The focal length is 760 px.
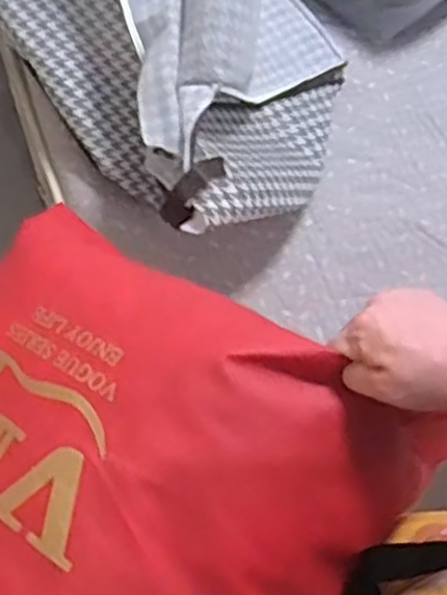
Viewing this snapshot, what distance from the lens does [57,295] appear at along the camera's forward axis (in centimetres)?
58.6

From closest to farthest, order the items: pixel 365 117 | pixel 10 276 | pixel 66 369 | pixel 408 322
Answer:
1. pixel 408 322
2. pixel 66 369
3. pixel 10 276
4. pixel 365 117

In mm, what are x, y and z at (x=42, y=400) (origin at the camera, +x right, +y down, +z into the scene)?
(-127, 72, 523)

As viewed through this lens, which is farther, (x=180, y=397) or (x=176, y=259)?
(x=176, y=259)

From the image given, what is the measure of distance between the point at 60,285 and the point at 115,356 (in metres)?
0.11

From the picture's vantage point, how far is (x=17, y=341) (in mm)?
568

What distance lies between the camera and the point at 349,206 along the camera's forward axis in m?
1.10

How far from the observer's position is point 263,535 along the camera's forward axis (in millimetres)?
496

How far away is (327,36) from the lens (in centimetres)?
117.2

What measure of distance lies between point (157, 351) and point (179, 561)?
0.432 ft

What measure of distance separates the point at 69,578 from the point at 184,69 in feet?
1.93

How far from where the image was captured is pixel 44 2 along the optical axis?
100.8 centimetres

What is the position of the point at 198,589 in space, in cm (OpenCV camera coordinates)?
(-1.7, 18.0, 47.8)

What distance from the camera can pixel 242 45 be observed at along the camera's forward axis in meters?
0.87

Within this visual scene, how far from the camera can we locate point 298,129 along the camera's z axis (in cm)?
109.0

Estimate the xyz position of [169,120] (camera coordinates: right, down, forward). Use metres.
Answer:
(-0.061, -0.199, 0.839)

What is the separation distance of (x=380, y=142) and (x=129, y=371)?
0.76 metres

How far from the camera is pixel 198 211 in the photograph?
82.2 centimetres

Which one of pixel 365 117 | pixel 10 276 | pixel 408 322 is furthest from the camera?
pixel 365 117

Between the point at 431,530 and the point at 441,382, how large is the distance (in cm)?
21.3

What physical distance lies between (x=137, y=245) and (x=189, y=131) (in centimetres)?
25.1

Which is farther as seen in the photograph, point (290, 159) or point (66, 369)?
point (290, 159)

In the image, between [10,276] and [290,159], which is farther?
[290,159]
